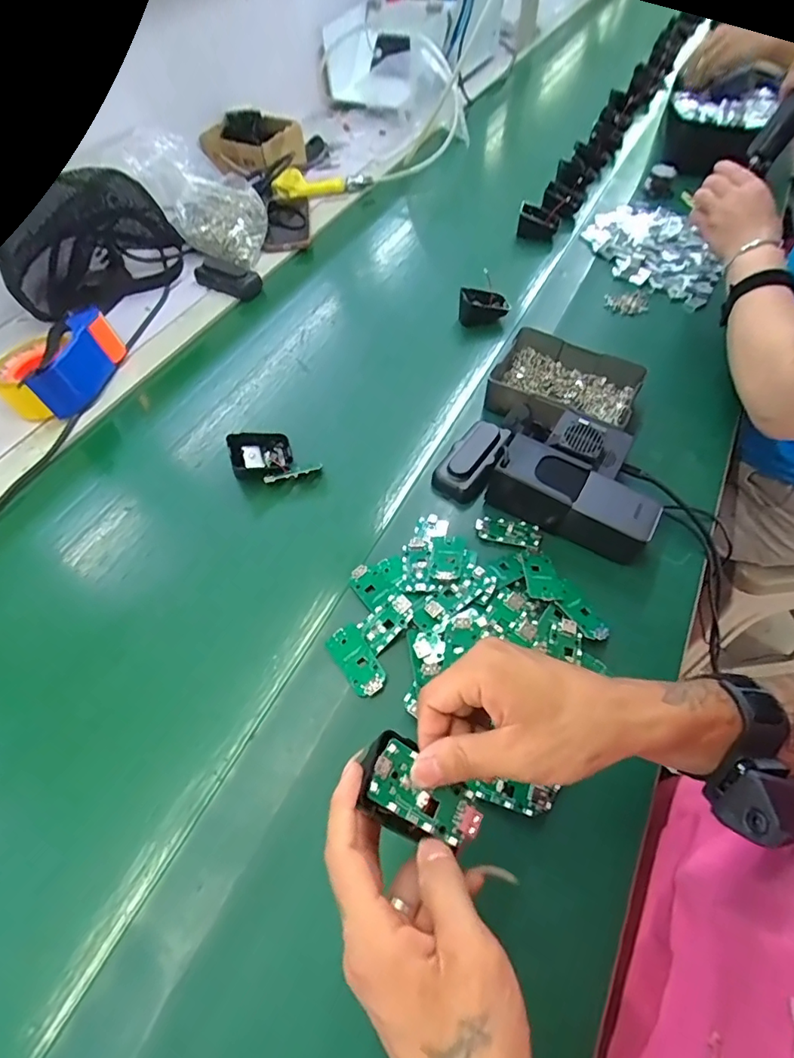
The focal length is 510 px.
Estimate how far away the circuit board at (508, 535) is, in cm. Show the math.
Edge pixels: (474, 525), (542, 539)
True span ≈ 7.0 cm
Span in the image = √((542 − 474)² + (539 − 525)²) = 69 px
Depth = focal length × true span / span in the image = 510 × 7.0 / 69 = 51.7 cm
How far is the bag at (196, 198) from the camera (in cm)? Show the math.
Edge pixels: (124, 151), (263, 243)
True span ≈ 26.8 cm
Span in the image = √((263 − 124)² + (243 − 151)²) = 167 px
Depth = focal length × true span / span in the image = 510 × 26.8 / 167 = 81.8 cm
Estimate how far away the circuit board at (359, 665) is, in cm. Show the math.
Edge pixels: (337, 630), (376, 694)
True span ≈ 6.5 cm
Span in the image = √((376 − 337)² + (694 − 630)²) = 75 px
Depth = focal length × true span / span in the image = 510 × 6.5 / 75 = 44.2 cm
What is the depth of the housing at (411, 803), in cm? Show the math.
Edge pixels: (364, 752), (461, 847)
True span ≈ 7.4 cm
Span in the image = √((461 − 364)² + (847 − 752)²) = 136 px
Depth = focal length × true span / span in the image = 510 × 7.4 / 136 = 27.8 cm
